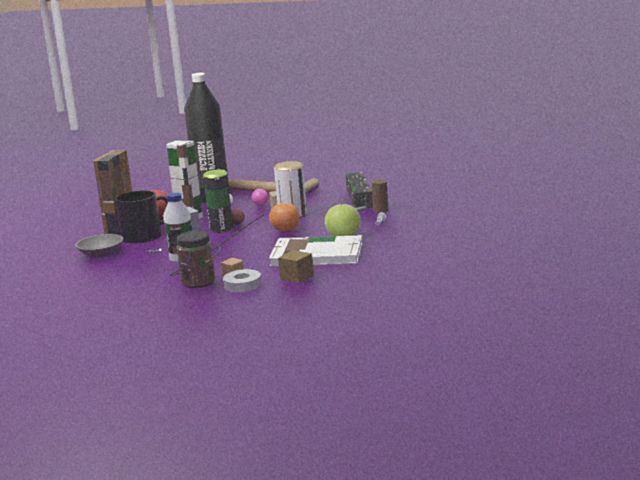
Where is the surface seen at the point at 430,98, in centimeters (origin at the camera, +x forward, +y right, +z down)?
(360.2, 37.6, -48.2)

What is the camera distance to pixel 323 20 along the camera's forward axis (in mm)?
5916

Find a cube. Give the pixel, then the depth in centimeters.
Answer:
(296, 266), 201.3 centimeters

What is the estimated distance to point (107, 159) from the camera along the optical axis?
7.734 ft

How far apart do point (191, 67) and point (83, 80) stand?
473 mm

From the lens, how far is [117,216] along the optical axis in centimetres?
239.8

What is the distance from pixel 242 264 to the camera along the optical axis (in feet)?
6.842

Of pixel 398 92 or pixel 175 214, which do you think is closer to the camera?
pixel 175 214

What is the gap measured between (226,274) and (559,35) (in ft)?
10.111

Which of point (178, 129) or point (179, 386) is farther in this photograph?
point (178, 129)

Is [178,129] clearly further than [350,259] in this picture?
Yes

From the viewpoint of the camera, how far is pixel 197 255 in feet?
6.625

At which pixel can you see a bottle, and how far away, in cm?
(205, 130), 254.4 cm

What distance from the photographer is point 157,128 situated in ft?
11.481

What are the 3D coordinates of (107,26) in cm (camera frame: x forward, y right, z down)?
(652.0, -131.0, -131.6)

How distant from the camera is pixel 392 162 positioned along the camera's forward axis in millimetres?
2831

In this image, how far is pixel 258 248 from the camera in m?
2.242

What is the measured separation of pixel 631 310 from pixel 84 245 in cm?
117.1

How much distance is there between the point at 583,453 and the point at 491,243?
0.837m
